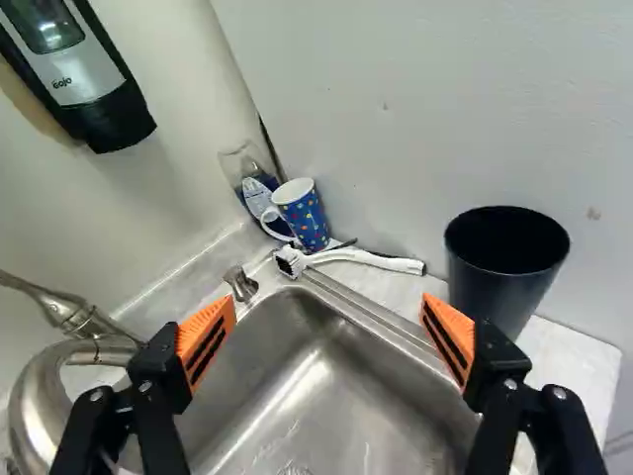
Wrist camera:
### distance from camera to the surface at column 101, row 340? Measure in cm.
Around 31.7 centimetres

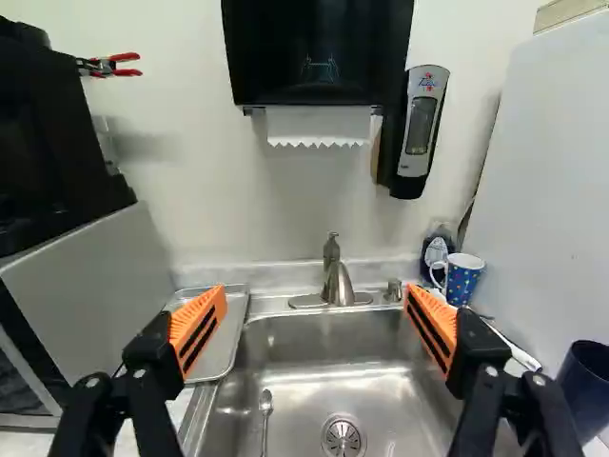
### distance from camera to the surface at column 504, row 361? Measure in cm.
Around 10.8 centimetres

